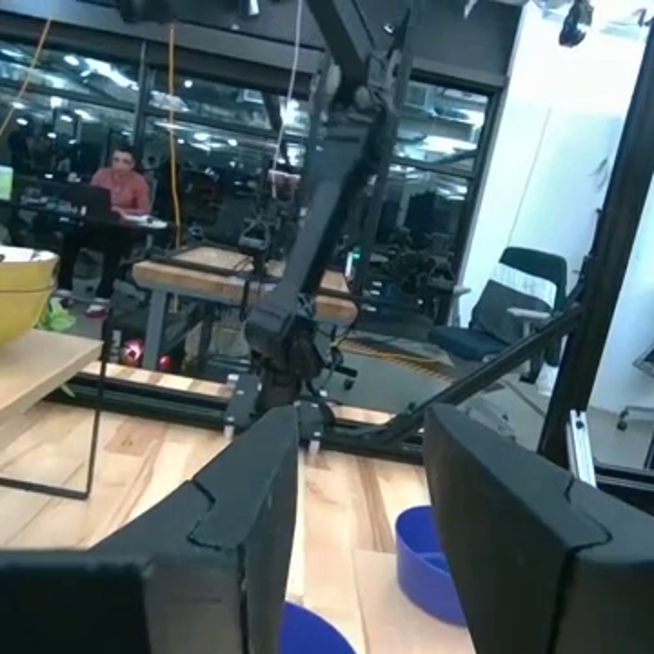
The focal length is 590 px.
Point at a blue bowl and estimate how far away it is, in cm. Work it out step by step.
Position in the image: (424, 571)
Opposite edges: (404, 512), (436, 616)
Size in pixels = √((436 - 404)² + (616 - 512)²) = 109 px
Actual size ≈ 9.5 cm
Distance from the camera = focal length · actual size / size in pixels = 590 · 9.5 / 109 = 51.4 cm
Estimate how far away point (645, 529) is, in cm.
6.2
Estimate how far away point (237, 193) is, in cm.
386.0
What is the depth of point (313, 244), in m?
0.712
